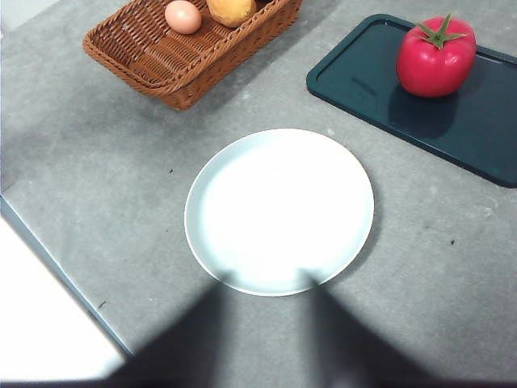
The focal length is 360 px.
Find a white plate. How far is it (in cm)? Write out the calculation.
Pixel: (279, 205)
Edges: (190, 248), (366, 175)
Span in pixels = √((366 − 190)² + (248 − 175)²) = 191 px
Physical span ≈ 18.5 cm
Depth = focal length × physical span ÷ span in pixels = 360 × 18.5 ÷ 191 = 34.9 cm
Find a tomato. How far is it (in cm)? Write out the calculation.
Pixel: (435, 60)
Edges: (401, 44), (471, 67)
Span in pixels = √((471 − 401)² + (67 − 44)²) = 74 px
Physical span ≈ 7.2 cm
Depth = focal length × physical span ÷ span in pixels = 360 × 7.2 ÷ 74 = 35.0 cm
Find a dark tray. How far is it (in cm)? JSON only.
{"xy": [467, 127], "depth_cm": 37.9}
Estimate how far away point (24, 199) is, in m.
0.443
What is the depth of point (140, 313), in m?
0.342
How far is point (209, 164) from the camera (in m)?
0.396
